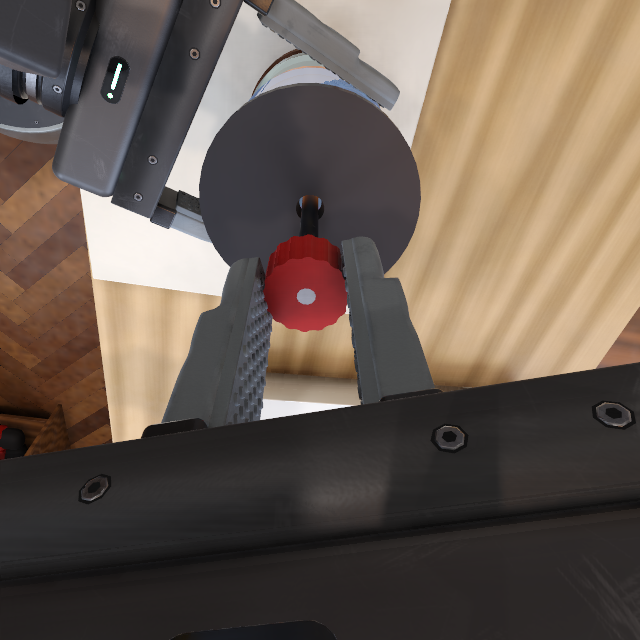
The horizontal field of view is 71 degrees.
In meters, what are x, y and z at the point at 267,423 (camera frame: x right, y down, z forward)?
(-0.008, 0.016, 0.068)

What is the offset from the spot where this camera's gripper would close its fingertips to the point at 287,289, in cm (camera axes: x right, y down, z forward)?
(-0.6, 0.6, -1.2)

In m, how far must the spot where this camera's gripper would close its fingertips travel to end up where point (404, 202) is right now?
0.075

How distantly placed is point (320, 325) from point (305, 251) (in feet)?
0.085

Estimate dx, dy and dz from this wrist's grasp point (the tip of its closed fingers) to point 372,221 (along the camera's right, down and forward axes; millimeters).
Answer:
(29, -30, 54)

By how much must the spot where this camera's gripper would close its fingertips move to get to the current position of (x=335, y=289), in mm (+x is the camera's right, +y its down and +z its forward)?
(10, 6, -12)

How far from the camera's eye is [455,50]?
0.368 metres

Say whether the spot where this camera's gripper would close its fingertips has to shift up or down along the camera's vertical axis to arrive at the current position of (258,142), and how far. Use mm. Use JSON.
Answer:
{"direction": "up", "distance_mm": 58}

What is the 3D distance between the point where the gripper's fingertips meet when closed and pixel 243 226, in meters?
0.069

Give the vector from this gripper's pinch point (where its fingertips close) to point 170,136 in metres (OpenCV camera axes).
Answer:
(-0.064, -0.068, 0.052)

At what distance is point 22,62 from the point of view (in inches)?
4.72

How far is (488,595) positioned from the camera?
4.3cm

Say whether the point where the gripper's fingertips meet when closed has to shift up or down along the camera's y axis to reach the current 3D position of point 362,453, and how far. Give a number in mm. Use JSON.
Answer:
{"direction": "down", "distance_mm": 34}

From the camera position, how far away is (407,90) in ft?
1.227

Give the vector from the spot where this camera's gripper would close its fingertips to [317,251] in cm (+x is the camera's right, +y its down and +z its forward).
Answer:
(0.4, -0.6, -1.3)

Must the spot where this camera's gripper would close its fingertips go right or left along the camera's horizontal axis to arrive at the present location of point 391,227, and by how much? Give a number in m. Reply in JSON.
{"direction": "right", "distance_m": 0.038}

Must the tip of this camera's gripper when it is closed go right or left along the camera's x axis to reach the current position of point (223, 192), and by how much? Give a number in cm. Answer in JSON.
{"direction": "left", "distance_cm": 3.8}

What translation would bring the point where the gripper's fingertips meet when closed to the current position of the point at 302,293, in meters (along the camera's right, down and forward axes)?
(-0.001, 0.007, -0.011)

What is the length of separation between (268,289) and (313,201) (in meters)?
0.076
